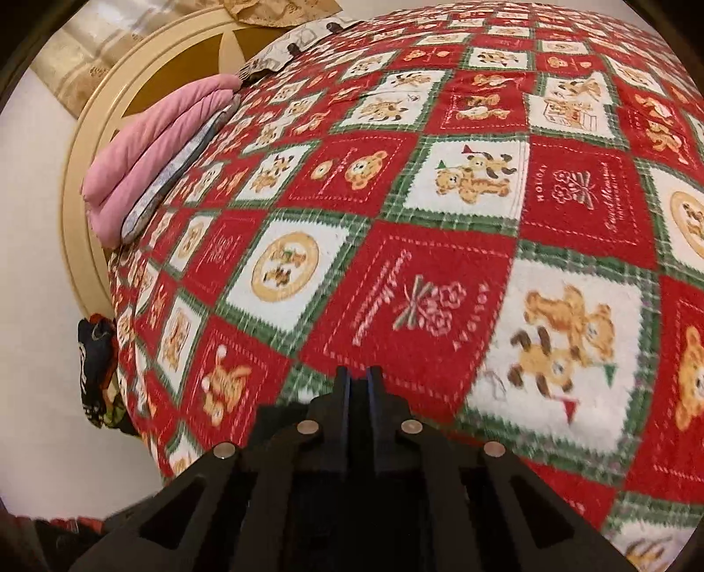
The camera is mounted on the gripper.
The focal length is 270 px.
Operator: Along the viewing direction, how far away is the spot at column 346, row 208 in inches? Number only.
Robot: 7
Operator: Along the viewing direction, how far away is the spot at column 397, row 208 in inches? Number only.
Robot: 7
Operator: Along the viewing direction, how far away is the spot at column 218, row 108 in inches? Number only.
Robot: 19
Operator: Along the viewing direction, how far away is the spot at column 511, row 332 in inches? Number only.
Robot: 4
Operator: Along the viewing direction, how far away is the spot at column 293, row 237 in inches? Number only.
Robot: 8
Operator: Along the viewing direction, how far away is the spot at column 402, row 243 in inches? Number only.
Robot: 6
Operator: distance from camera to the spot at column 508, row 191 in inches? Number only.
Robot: 5
